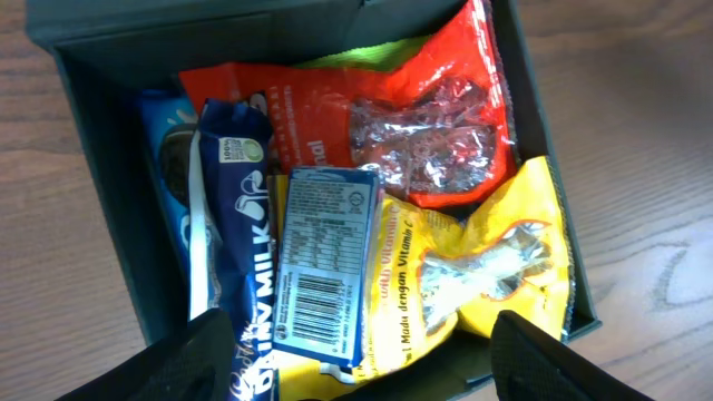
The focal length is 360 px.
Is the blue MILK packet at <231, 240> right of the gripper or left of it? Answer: Left, as far as I can tell.
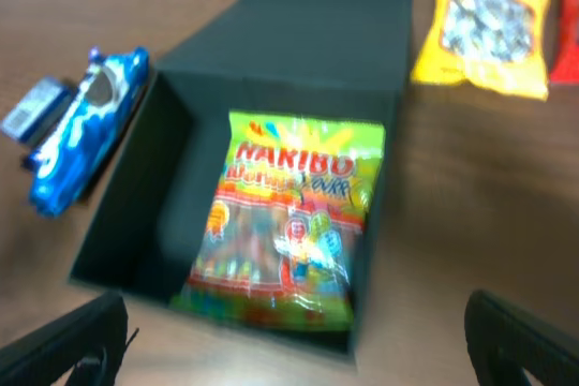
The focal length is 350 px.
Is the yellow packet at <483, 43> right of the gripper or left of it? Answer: Right, as far as I can tell.
